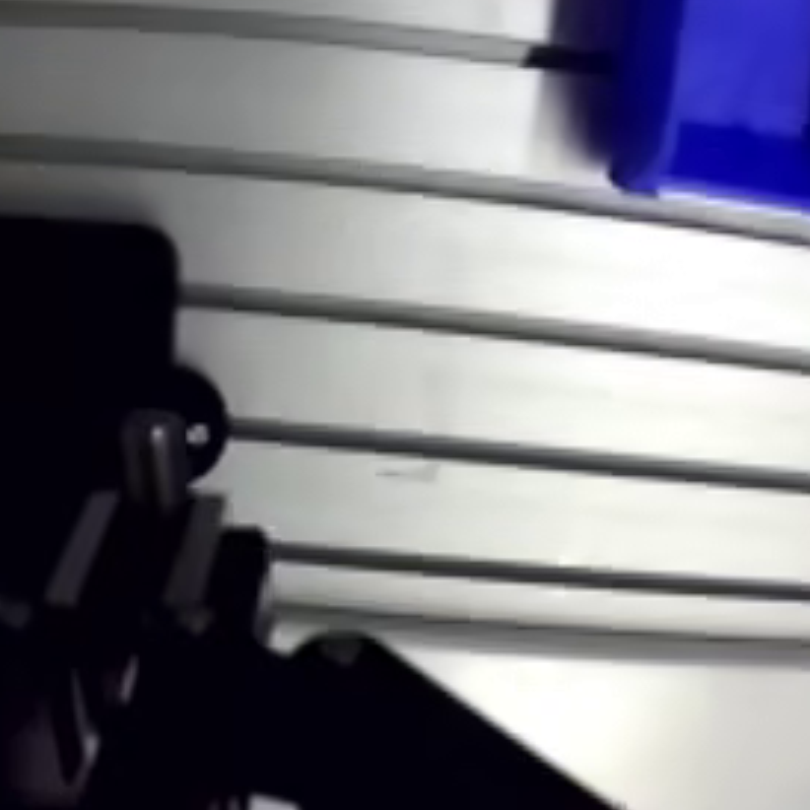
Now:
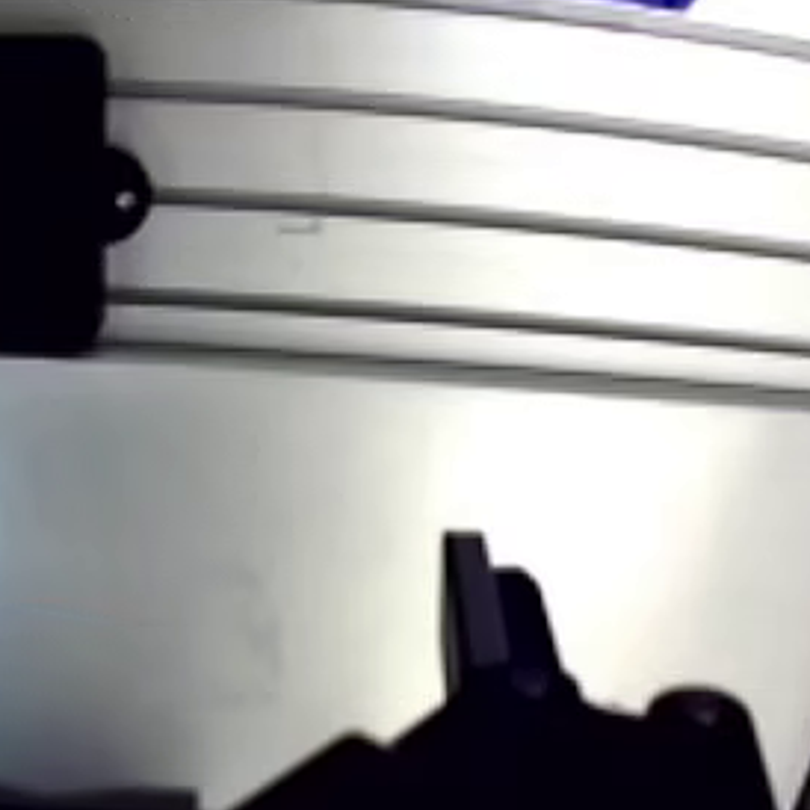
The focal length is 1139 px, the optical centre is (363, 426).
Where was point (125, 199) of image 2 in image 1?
[196, 434]
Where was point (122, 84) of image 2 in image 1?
[196, 289]
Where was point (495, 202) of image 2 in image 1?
[640, 447]
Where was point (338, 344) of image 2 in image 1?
[444, 605]
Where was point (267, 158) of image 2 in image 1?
[373, 388]
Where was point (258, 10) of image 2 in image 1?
[371, 206]
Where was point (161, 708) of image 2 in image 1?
out of view
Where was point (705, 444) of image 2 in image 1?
out of view
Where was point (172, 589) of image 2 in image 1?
out of view
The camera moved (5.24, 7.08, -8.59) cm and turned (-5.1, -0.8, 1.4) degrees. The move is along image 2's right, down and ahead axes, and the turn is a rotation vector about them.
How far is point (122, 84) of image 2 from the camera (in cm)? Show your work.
Match in image 1: (196, 289)
Lens distortion: too large to triangulate
Depth by eye ≈ 49.7 cm
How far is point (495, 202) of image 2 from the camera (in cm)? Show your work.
Match in image 1: (640, 447)
Lens distortion: small
Corrected for the turn = (640, 447) rotated by (5.1, 0.8, -1.4) degrees = (657, 338)
Shift in x = 657 − 495 = 162 px
Pixels from centre = 657 − 363 = 294 px
Depth = (focal length × move right − pixels from centre × move ahead) / shift = (1139 × 5.24 − 294 × (-8.59)) / 162 = (5968.36 − (-2525.46)) / 162 = 8493.82 / 162 = 52.4 cm
